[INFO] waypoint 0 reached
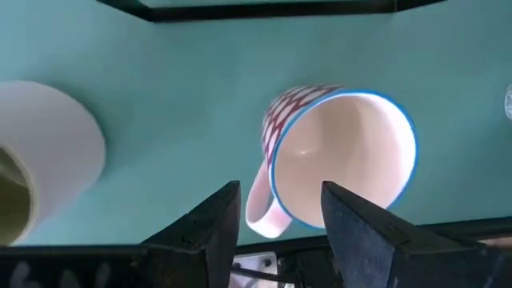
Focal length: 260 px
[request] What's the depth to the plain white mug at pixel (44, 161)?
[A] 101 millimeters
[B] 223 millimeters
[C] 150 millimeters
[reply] C
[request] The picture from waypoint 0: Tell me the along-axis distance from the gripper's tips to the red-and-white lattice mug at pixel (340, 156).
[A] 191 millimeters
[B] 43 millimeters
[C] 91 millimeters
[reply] C
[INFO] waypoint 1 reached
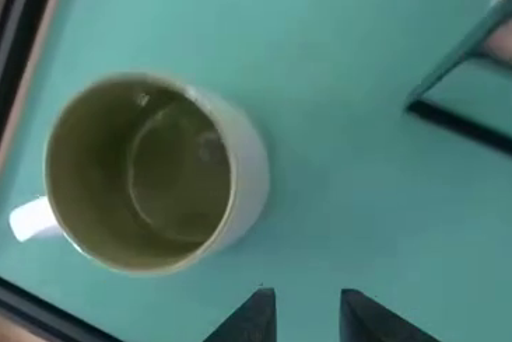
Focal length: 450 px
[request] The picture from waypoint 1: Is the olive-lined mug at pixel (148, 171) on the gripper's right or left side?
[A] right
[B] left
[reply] B
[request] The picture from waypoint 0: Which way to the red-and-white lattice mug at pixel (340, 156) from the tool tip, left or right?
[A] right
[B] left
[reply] A
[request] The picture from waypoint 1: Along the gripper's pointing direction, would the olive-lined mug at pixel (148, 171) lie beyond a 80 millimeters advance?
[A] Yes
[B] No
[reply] A
